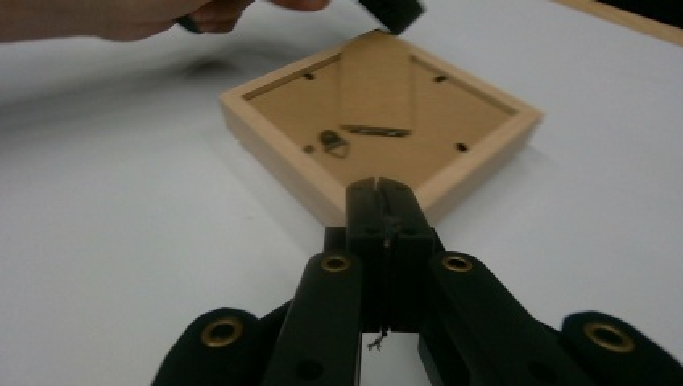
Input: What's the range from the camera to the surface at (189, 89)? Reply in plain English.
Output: 9.4 inches.
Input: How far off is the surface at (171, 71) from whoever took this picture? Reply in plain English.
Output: Around 9.9 inches.
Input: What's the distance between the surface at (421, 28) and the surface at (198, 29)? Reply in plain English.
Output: That's roughly 7.1 inches.
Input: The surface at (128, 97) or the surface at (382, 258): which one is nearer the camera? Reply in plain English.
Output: The surface at (382, 258).
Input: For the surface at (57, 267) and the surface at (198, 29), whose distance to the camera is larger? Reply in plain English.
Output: Looks like the surface at (198, 29).
